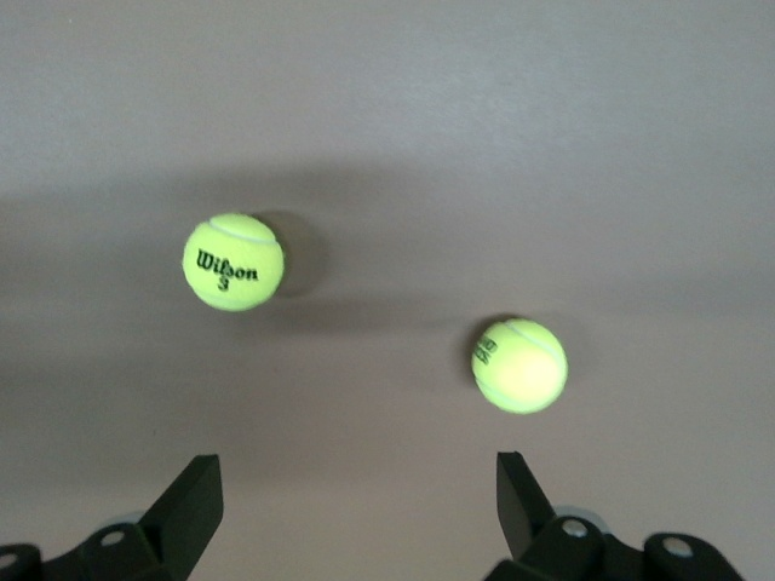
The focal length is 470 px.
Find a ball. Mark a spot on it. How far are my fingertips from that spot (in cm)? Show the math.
Where the fingertips would meet: at (359, 463), depth ~ 16.4 cm
Ball: at (233, 253), depth ~ 30.7 cm
Ahead = object depth - fingertip depth = 30.7 - 16.4 = 14.3 cm
Right of the fingertips ~ -9.2 cm
Down from the fingertips ~ -8.5 cm
Distance = sqrt(ahead**2 + right**2 + down**2) = sqrt(14.3**2 + (-9.2)**2 + (-8.5)**2) = 19.0 cm
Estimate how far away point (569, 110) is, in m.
0.330
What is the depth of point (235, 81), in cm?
32.8
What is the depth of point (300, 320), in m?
0.382
